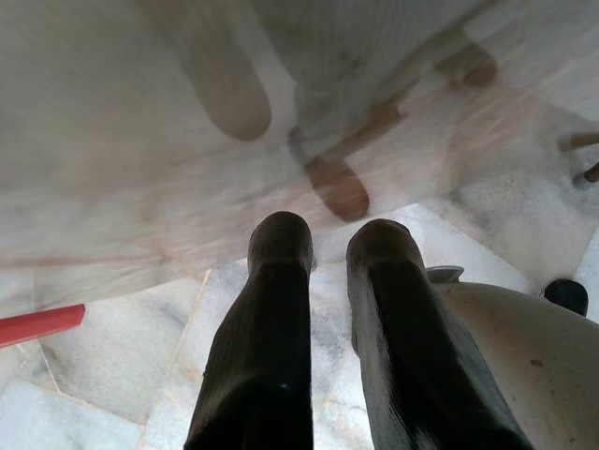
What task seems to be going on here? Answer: Unclear; possibly handling or approaching a see-through sheet-like surface
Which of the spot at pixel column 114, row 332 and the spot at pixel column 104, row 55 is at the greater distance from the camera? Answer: The spot at pixel column 114, row 332.
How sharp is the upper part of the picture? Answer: The upper part looks hazy and streaked, with soft, blurred detail.
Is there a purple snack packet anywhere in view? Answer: No, there is no purple snack packet in view.
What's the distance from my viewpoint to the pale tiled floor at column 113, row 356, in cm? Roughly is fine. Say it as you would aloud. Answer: Sixty-seven centimetres.
